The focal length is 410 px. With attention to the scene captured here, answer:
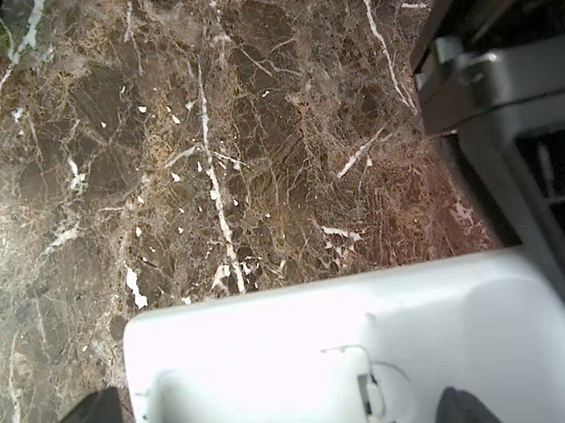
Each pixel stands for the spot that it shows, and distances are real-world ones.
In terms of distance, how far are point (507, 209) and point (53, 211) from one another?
325 millimetres

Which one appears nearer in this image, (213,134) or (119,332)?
(119,332)

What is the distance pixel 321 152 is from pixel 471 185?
30.1cm

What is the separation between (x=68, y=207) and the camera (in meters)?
0.323

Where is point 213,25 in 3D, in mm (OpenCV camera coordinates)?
(-73, -185, 419)

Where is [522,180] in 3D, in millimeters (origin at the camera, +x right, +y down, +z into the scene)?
(43, -5, 74)

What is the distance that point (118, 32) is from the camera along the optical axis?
383 millimetres

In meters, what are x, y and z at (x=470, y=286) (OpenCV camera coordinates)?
(0.045, 0.016, 0.099)

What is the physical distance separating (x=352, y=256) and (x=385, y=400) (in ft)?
0.922

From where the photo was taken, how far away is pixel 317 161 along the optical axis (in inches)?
15.91

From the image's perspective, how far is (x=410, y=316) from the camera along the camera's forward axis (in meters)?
0.102

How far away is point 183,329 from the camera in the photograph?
120mm

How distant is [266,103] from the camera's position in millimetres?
409

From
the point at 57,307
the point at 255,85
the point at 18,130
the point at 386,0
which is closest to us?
the point at 57,307

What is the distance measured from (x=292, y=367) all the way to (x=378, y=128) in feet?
1.202

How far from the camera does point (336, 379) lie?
107 mm

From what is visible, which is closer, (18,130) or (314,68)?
(18,130)

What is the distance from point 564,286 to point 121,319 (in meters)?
0.295

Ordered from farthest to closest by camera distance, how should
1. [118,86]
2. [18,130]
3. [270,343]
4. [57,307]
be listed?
[118,86] > [18,130] > [57,307] > [270,343]

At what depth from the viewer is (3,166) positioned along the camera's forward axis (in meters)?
0.318

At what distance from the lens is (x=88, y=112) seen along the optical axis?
35.1 centimetres

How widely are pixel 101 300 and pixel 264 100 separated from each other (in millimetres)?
227

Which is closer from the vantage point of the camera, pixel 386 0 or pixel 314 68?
pixel 314 68
